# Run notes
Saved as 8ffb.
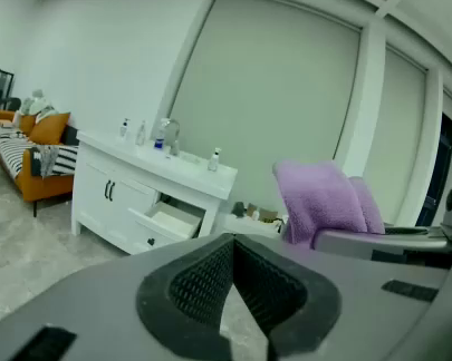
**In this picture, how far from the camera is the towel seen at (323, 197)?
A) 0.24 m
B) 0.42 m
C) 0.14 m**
C) 0.14 m

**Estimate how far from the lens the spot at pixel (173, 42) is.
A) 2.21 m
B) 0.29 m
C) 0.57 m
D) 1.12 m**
D) 1.12 m

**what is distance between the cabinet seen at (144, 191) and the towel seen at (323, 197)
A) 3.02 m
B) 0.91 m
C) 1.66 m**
B) 0.91 m

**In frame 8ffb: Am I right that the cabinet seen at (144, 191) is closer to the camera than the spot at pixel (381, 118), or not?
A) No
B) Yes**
B) Yes

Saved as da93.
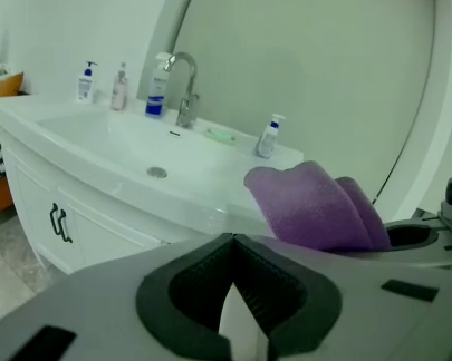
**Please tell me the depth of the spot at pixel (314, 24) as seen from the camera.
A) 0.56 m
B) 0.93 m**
A) 0.56 m

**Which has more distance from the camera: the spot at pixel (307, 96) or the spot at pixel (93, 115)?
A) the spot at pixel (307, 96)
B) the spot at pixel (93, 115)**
A) the spot at pixel (307, 96)

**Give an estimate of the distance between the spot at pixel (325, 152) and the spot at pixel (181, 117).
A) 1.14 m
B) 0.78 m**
B) 0.78 m

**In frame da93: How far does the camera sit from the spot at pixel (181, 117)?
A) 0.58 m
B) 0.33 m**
A) 0.58 m

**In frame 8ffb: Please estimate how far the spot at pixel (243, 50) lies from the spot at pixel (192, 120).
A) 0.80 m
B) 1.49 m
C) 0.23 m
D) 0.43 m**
A) 0.80 m

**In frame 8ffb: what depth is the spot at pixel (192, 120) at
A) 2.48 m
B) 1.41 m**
B) 1.41 m

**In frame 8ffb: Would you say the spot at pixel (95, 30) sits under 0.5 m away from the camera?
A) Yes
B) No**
B) No

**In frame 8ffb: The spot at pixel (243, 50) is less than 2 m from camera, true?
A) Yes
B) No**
A) Yes

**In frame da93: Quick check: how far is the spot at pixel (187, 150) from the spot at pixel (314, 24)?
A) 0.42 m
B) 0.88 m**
B) 0.88 m

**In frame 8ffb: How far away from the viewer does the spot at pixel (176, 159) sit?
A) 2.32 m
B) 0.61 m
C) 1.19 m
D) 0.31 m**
C) 1.19 m

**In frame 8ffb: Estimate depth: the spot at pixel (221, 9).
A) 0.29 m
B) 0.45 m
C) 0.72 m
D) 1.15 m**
D) 1.15 m

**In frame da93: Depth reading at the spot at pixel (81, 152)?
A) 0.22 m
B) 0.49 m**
A) 0.22 m

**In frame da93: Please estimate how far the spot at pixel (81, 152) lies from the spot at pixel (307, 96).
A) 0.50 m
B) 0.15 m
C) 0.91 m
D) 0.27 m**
C) 0.91 m

